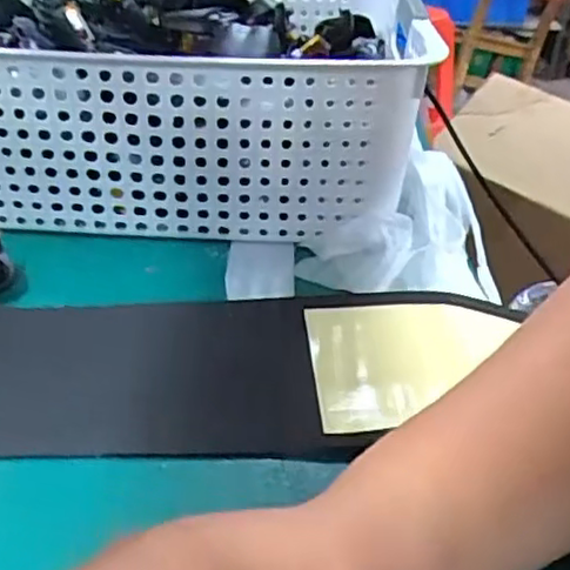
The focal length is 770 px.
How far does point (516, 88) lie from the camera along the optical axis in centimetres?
155.7

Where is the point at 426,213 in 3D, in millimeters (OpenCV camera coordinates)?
(89, -45, 486)

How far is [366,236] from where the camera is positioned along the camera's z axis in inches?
18.64

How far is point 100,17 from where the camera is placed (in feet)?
1.923

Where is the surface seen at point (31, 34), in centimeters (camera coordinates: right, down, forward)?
(-18.2, -17.9, 53.2)

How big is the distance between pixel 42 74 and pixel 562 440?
12.50 inches

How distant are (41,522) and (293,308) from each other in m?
0.171

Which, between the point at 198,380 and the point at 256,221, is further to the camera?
the point at 256,221

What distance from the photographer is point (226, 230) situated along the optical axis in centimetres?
47.9

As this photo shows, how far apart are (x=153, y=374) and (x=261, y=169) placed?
0.134m

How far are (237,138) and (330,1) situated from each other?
0.857ft

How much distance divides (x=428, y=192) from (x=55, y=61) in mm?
248

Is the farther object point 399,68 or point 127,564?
point 399,68

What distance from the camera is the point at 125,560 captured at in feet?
0.572

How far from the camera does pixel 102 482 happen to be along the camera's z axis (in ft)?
1.074

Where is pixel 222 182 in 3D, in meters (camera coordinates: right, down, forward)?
(-0.037, -0.061, 0.453)

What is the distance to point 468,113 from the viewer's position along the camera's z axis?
155.9cm

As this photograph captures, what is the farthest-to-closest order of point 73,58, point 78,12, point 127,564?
point 78,12 > point 73,58 > point 127,564

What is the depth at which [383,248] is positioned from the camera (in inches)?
18.21

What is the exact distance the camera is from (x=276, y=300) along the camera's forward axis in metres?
0.426

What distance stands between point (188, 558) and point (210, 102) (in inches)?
11.47

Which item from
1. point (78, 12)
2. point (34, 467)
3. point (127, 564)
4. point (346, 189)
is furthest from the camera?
point (78, 12)
